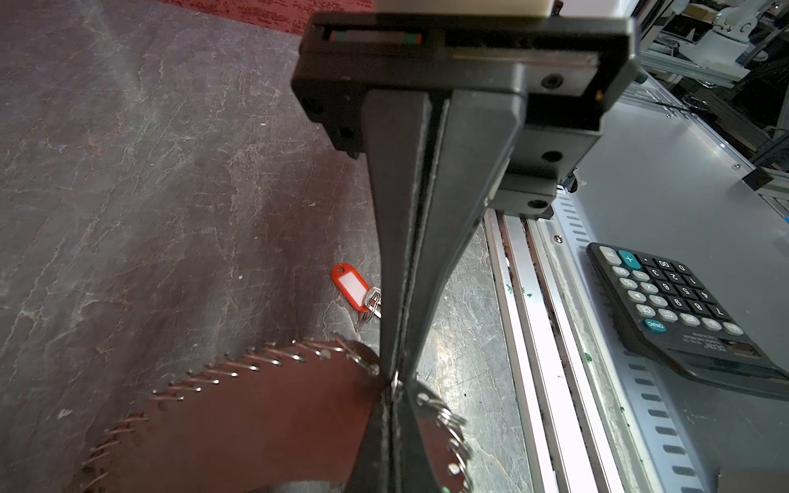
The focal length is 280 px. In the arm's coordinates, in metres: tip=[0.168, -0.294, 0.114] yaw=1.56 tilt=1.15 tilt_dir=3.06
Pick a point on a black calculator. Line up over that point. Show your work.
Black calculator: at (675, 325)
Going straight down, the gripper lands at: (363, 442)
Error right in the picture ≈ 0.260 m
Error up in the picture ≈ 0.076 m
Picture right, in the arm's axes = (cos(yaw), sin(yaw)) = (cos(1.56), sin(1.56)) = (0.011, 1.000)
Picture up, in the arm's axes = (-sin(yaw), cos(yaw)) = (-1.000, 0.011)
Move = error right × picture right + error up × picture up = 0.260 × (0.011, 1.000) + 0.076 × (-1.000, 0.011) = (-0.073, 0.261) m
New position = tip + move = (0.168, -0.294) + (-0.073, 0.261) = (0.095, -0.033) m
Length of the move = √((-0.073)² + 0.261²) = 0.271 m
Lined up already (within 0.02 m)? 0.271 ≥ 0.02, so no
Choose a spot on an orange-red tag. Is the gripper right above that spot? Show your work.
Orange-red tag: at (346, 278)
Going straight down, the gripper lands at: (363, 442)
Error right in the picture ≈ -0.020 m
Error up in the picture ≈ 0.109 m
Picture right, in the arm's axes = (cos(yaw), sin(yaw)) = (cos(1.56), sin(1.56)) = (0.011, 1.000)
Picture up, in the arm's axes = (-sin(yaw), cos(yaw)) = (-1.000, 0.011)
Move = error right × picture right + error up × picture up = -0.020 × (0.011, 1.000) + 0.109 × (-1.000, 0.011) = (-0.109, -0.019) m
New position = tip + move = (0.168, -0.294) + (-0.109, -0.019) = (0.059, -0.313) m
Length of the move = √((-0.109)² + (-0.019)²) = 0.111 m
Lined up (within 0.02 m)? 0.111 ≥ 0.02, so no
